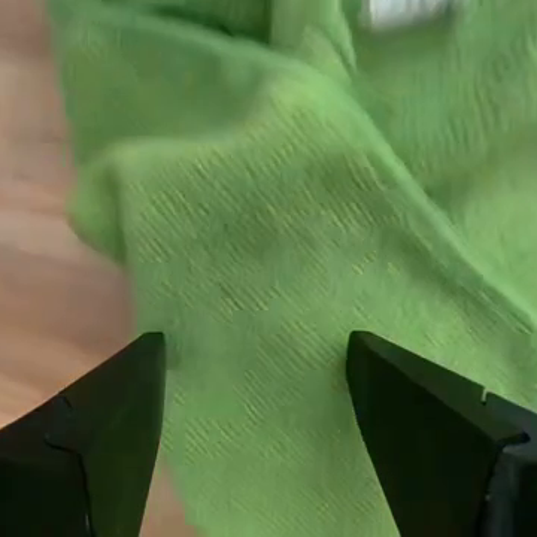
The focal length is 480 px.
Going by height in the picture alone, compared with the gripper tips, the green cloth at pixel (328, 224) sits higher.
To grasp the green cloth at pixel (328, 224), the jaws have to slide right.
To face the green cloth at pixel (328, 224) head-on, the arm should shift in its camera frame up.
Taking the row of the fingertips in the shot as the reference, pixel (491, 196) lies above it.
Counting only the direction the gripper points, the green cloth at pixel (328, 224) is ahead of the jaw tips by 2.0 centimetres.
